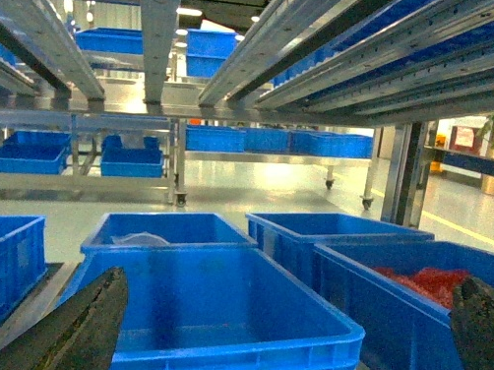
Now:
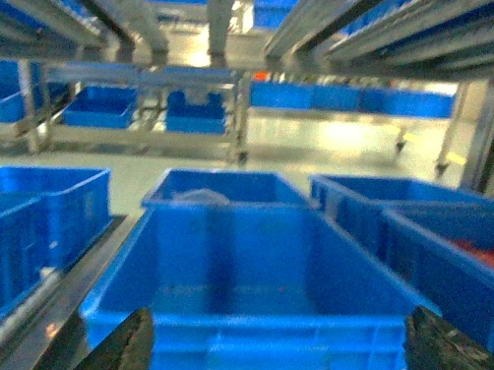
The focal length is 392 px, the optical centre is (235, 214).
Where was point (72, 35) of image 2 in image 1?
[3, 84]
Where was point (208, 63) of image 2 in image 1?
[144, 111]
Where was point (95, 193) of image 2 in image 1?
[29, 241]
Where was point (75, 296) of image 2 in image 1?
hidden
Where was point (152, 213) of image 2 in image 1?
[92, 258]
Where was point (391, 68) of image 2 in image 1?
[312, 115]
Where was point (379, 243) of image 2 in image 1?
[313, 274]
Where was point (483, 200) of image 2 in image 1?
[401, 229]
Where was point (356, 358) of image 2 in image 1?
out of view
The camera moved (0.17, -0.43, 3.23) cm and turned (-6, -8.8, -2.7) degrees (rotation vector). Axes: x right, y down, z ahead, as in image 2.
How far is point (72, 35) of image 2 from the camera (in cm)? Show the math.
Match in image 1: (3, 84)
Lens distortion: small
Without the rotation = (3, 84) rotated by (6, 8.8, 2.7) degrees = (77, 39)
Disparity in x = 77 − 72 = 5 px, too small to triangulate
Depth ≈ 89.5 cm
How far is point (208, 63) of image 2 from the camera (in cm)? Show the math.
Match in image 1: (144, 111)
Lens distortion: small
Without the rotation = (144, 111) rotated by (6, 8.8, 2.7) degrees = (210, 66)
Disparity in y = 66 − 63 = 3 px, too small to triangulate
Depth ≈ 104.6 cm
